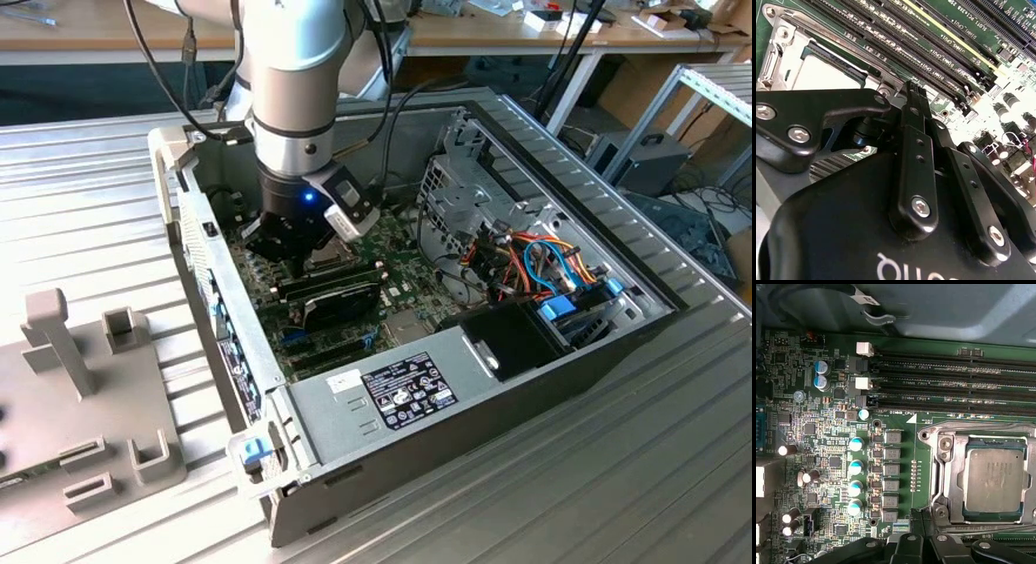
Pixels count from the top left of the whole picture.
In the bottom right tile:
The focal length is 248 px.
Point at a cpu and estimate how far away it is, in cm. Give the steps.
Pixel: (994, 485)
Endpoints: (993, 448), (993, 512)
Apparent span = 512 - 448 = 64 px
Actual span: about 4.4 cm
Distance from the camera = focal length * actual span / apparent span = 248 * 4.4 / 64 = 17.1 cm
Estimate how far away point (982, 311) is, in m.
0.133
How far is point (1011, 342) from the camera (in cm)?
16.4
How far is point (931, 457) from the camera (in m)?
0.168
